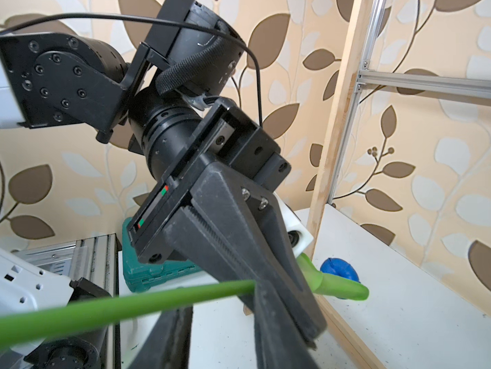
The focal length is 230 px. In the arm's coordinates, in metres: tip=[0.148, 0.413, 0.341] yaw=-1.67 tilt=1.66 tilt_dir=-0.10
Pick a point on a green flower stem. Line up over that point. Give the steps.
Green flower stem: pixel (63, 314)
Going straight down, the gripper lands at: (221, 299)
Offset right in the image ~ -0.035 m
Offset up in the image ~ -0.037 m
Image right, in the arm's axes = (cos(yaw), sin(yaw)) = (cos(-1.67), sin(-1.67)) = (-0.099, -0.995)
Image up, in the arm's axes = (-sin(yaw), cos(yaw)) = (0.995, -0.099)
Move = offset right * image right + offset up * image up = -0.035 * (-0.099, -0.995) + (-0.037) * (0.995, -0.099) = (-0.033, 0.038) m
Target = tip + move = (0.148, 0.413) + (-0.033, 0.038) = (0.115, 0.451) m
Length of the move = sqrt((-0.033)**2 + 0.038**2) = 0.050 m
Lined up before moving (within 0.02 m)? 0.050 >= 0.02, so no
